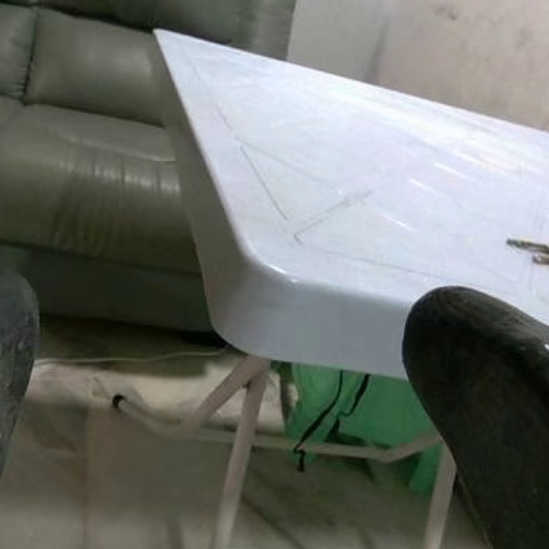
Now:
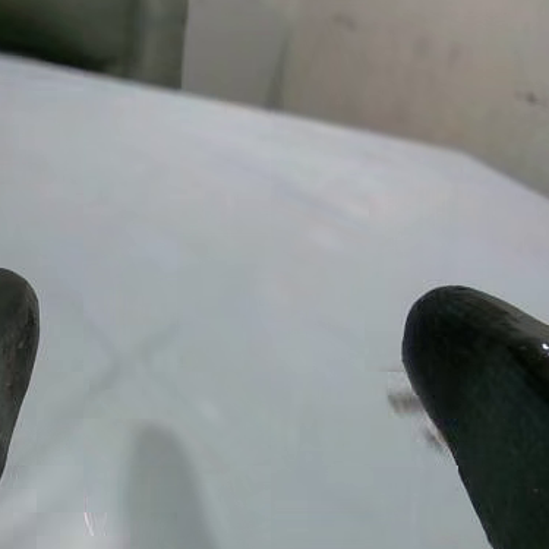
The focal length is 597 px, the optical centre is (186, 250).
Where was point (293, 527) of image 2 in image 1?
[482, 282]
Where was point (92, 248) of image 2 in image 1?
[310, 155]
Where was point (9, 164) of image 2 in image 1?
[226, 103]
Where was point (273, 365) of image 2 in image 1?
[447, 224]
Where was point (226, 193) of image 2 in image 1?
[377, 138]
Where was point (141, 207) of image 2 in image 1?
[325, 138]
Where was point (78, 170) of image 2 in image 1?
[271, 112]
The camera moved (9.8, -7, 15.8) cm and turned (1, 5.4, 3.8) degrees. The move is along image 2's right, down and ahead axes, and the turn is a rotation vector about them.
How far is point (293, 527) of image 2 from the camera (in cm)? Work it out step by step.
Same point in image 1: (482, 282)
Lens distortion: small
Without the rotation = (482, 282) rotated by (-1, -5.4, -3.8) degrees = (417, 274)
Disparity in y = 274 - 527 = -253 px
Pixels from centre = 274 - 250 = 24 px
Depth = (focal length * move down - pixels from centre * move ahead) / disparity = (597 * (-7) - 24 * 15.8) / (-253) = (-4179 - 379.2) / (-253) = -4558.2 / (-253) = 18.0 cm
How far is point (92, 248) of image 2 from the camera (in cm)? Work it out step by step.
Same point in image 1: (310, 155)
Lens distortion: small
Without the rotation = (310, 155) rotated by (-1, -5.4, -3.8) degrees = (246, 161)
Disparity in x = 246 - 92 = 154 px
Pixels from centre = 246 - 186 = 60 px
Depth = (focal length * move right - pixels from centre * move ahead) / disparity = (597 * 9.8 - 60 * 15.8) / 154 = (5850.6 - 948) / 154 = 4902.6 / 154 = 31.8 cm
